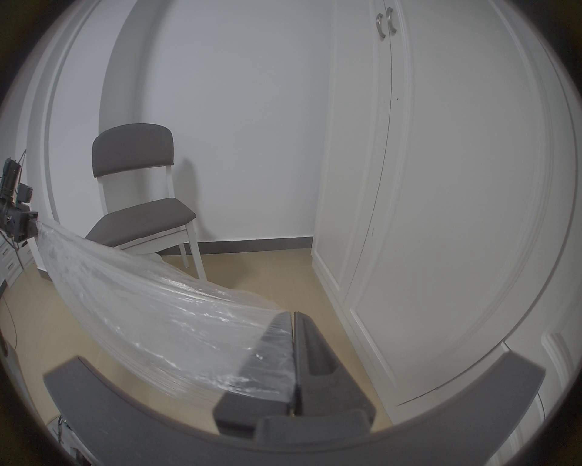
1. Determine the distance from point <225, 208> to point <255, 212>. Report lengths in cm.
18 cm
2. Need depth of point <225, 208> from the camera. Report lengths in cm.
89 cm
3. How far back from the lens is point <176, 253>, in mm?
925 mm
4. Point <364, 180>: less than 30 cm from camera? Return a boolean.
false
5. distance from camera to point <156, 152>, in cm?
52 cm
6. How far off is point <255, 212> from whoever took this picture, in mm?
945 mm
